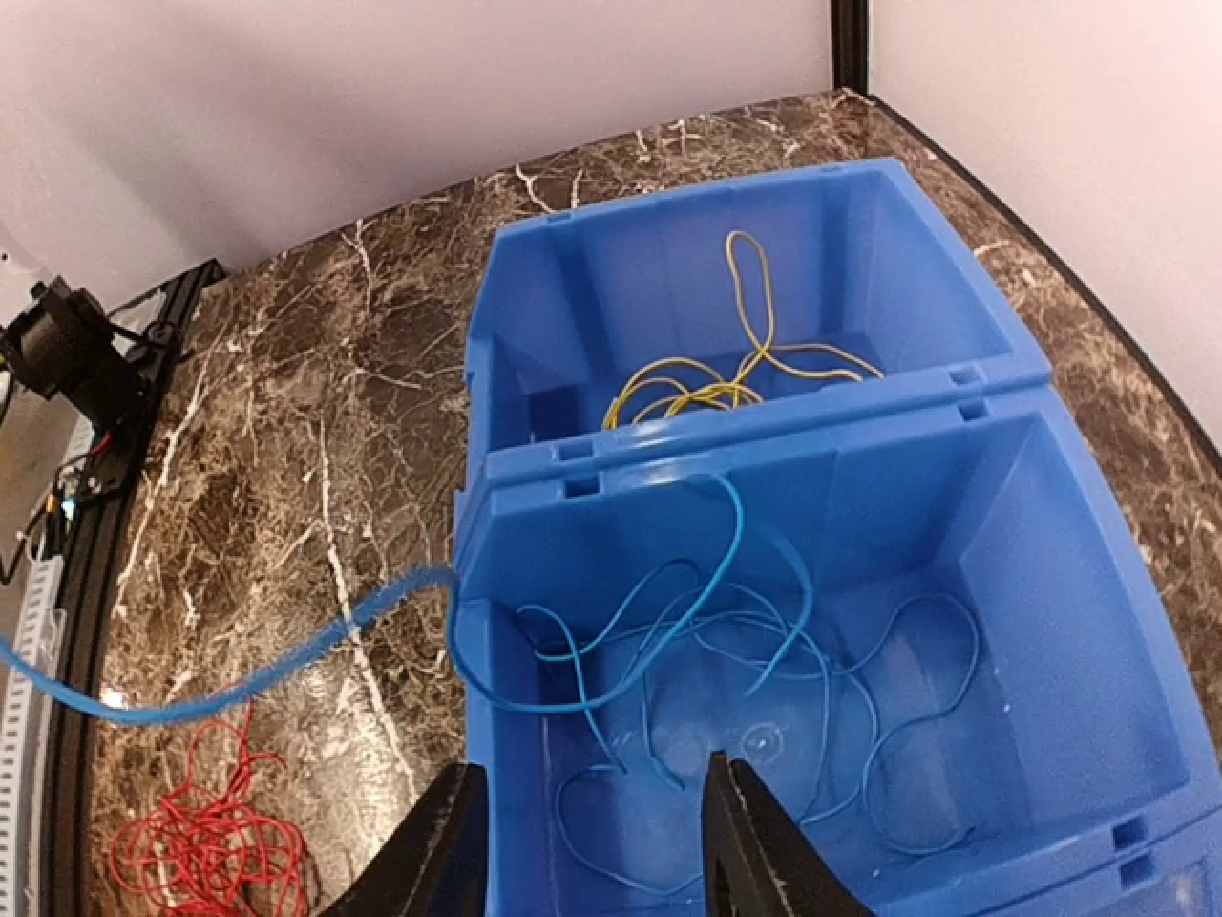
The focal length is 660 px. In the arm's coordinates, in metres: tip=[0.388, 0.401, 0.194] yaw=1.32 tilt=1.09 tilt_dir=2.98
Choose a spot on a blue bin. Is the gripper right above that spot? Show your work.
Blue bin: at (1072, 759)
Going straight down, the gripper lands at: (671, 844)
Error right in the picture ~ 0.151 m
Error up in the picture ~ 0.003 m
Picture right, in the arm's axes = (cos(yaw), sin(yaw)) = (cos(1.32), sin(1.32)) = (0.248, 0.969)
Picture up, in the arm's axes = (-sin(yaw), cos(yaw)) = (-0.969, 0.248)
Move = error right * picture right + error up * picture up = 0.151 * (0.248, 0.969) + 0.003 * (-0.969, 0.248) = (0.035, 0.147) m
New position = tip + move = (0.388, 0.401) + (0.035, 0.147) = (0.423, 0.548) m
Length of the move = sqrt(0.035**2 + 0.147**2) = 0.151 m
Lined up (within 0.02 m)? 0.151 >= 0.02, so no
